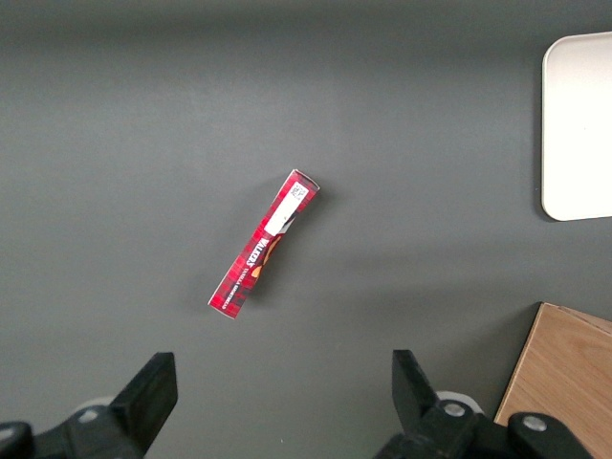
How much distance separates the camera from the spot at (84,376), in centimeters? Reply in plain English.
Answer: In this image, the depth of the spot at (84,376) is roughly 59.6 centimeters.
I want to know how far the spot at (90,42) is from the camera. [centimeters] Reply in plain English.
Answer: Looking through the camera, the spot at (90,42) is about 51.8 centimeters away.
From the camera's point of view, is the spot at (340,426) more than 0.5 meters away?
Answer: Yes
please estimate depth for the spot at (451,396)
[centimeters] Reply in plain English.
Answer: The spot at (451,396) lies at roughly 60.2 centimeters from the camera.
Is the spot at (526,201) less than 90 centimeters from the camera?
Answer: Yes
